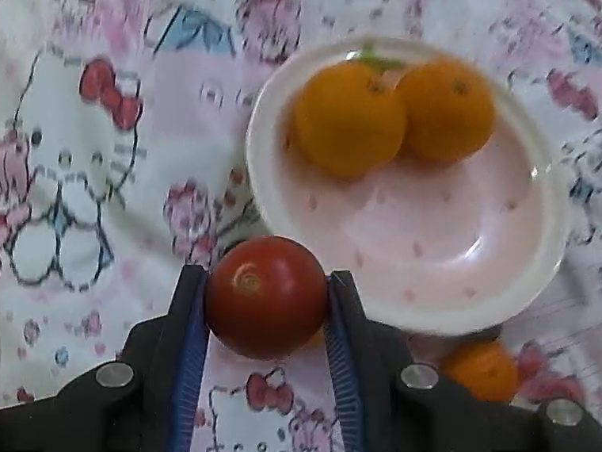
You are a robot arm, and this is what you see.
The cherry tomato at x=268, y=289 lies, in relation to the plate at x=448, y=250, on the left side of it in the image.
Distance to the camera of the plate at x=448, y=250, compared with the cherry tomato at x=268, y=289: farther.
